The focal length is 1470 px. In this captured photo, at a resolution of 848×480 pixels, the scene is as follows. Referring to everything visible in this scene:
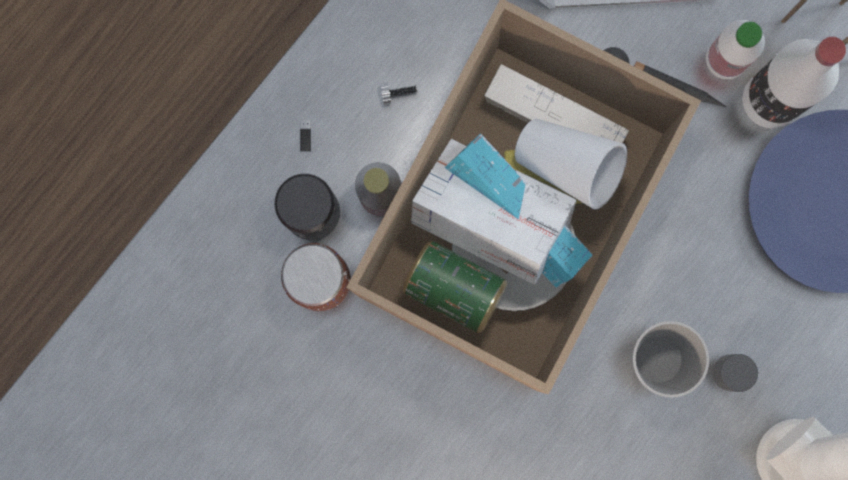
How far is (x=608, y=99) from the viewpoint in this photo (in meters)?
1.883

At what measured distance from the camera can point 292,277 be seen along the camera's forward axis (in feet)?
5.903

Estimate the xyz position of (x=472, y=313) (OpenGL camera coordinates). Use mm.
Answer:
(58, -88, -1774)

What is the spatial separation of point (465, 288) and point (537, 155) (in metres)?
0.182

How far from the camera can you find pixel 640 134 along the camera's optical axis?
6.280 feet

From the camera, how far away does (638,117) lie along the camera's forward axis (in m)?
1.894

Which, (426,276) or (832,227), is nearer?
(426,276)

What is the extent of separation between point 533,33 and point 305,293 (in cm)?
41.7

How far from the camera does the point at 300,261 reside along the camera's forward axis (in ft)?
5.908

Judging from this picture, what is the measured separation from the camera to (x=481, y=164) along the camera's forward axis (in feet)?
5.685

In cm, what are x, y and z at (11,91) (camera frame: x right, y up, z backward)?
(-72.3, 26.0, -258.4)

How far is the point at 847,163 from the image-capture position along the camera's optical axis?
1906 millimetres

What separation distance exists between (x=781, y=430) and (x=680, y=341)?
0.547 ft

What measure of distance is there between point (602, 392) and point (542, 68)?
42.4 cm

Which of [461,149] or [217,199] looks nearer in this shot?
[461,149]

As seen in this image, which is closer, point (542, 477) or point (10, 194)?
point (542, 477)

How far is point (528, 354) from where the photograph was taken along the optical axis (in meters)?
1.892
